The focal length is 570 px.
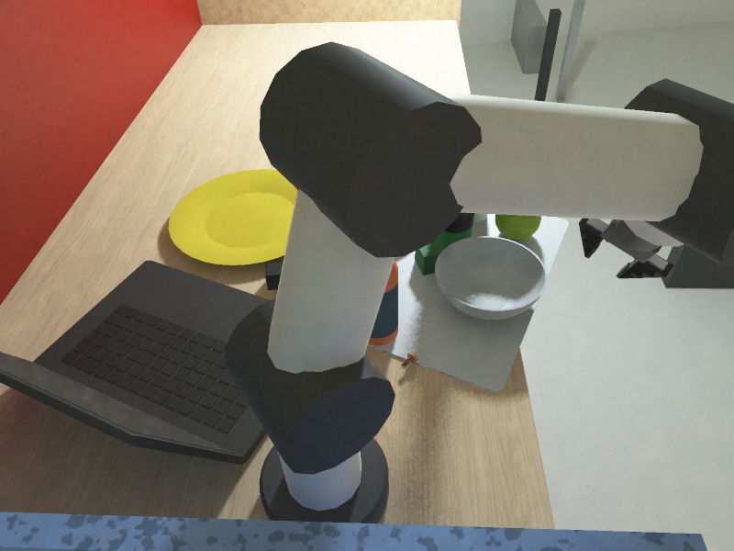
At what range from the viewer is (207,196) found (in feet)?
3.30

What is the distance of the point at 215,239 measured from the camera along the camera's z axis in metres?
0.93

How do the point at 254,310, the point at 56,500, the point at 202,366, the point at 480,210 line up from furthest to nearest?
the point at 202,366
the point at 56,500
the point at 254,310
the point at 480,210

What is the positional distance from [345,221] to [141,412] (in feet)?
1.46

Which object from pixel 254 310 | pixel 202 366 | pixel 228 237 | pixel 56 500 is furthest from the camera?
pixel 228 237

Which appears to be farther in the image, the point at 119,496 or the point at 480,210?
the point at 119,496

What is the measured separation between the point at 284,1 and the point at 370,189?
1520mm

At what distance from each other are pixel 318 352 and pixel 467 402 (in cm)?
32.8

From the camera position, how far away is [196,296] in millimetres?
817

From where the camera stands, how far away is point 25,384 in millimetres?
483

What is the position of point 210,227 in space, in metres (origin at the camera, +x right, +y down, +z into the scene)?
(-0.262, -0.081, 0.953)

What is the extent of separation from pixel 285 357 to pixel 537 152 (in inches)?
9.01

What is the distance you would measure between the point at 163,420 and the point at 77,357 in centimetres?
16.9

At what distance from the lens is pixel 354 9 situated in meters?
1.63

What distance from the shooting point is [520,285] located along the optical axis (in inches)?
31.87

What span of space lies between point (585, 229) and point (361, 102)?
41.4 centimetres

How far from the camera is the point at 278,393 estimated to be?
427 millimetres

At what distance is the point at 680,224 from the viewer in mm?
408

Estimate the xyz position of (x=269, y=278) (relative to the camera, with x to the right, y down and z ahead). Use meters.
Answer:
(-0.142, 0.005, 0.825)

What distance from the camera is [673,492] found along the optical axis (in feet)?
5.13

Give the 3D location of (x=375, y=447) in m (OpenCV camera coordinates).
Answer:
(0.009, 0.184, 0.608)
